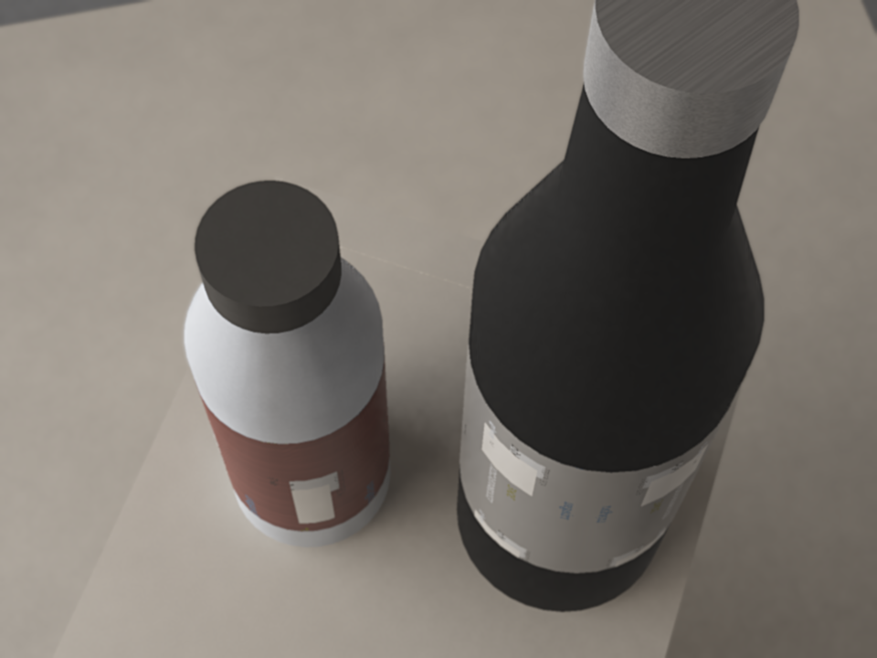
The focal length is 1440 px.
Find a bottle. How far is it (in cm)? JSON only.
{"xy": [290, 365], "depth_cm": 31.5}
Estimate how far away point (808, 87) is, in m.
0.96
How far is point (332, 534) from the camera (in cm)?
40.6
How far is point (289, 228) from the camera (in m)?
0.30
